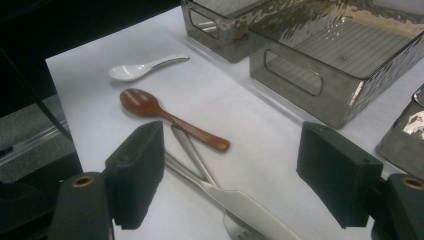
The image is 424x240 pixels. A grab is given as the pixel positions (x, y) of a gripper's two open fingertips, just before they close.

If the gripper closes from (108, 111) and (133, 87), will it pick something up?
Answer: No

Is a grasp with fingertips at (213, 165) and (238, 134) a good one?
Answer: No

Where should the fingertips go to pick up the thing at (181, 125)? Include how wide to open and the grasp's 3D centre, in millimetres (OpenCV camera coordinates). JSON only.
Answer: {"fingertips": [[163, 128], [178, 111]], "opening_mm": 33, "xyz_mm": [-54, 0, 291]}

